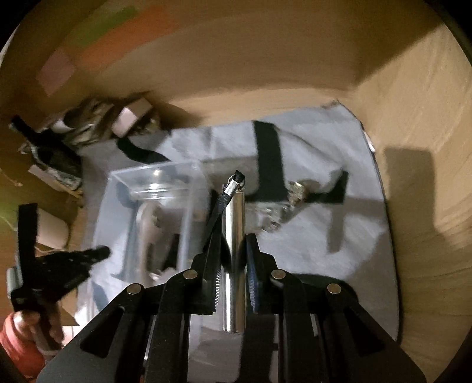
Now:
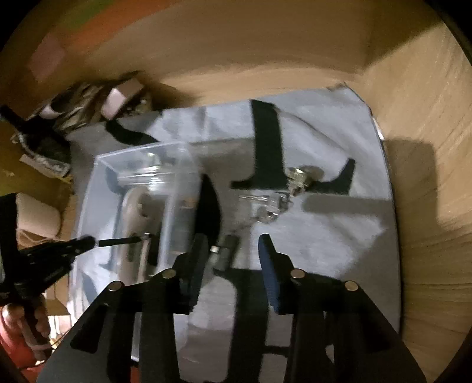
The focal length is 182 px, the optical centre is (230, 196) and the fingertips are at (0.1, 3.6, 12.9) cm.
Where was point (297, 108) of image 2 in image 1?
[294, 127]
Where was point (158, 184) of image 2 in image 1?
[169, 199]
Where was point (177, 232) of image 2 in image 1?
[191, 242]
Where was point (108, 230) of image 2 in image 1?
[120, 242]
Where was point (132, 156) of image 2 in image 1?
[145, 173]
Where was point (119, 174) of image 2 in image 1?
[131, 189]
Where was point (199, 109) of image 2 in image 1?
[206, 129]
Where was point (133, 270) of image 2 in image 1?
[148, 278]
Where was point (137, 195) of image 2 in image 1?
[151, 209]
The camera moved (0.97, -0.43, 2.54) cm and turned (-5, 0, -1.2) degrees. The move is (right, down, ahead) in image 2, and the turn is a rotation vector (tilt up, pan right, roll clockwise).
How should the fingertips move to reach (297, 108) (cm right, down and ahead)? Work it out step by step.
In image 1: (294, 127)
Lens distortion: too large to triangulate
Estimated depth ~ 24.2 cm
Right of the camera ~ 10.3 cm
Down from the camera ~ -13.5 cm
Offset = (right, down, depth) - fingertips = (10.3, -13.5, 24.2) - (0.1, 3.6, 12.9) = (10.2, -17.1, 11.3) cm
If I closed now, would that point be between the fingertips? no
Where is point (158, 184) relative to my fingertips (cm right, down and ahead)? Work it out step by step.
In image 1: (169, 199)
Lens distortion: too large to triangulate
Estimated depth ~ 25.2 cm
Right of the camera ~ -10.6 cm
Down from the camera ~ -1.8 cm
Offset = (right, down, depth) - fingertips = (-10.6, -1.8, 25.2) - (0.1, 3.6, 12.9) = (-10.7, -5.4, 12.3) cm
If I closed now, would that point be between the fingertips? no
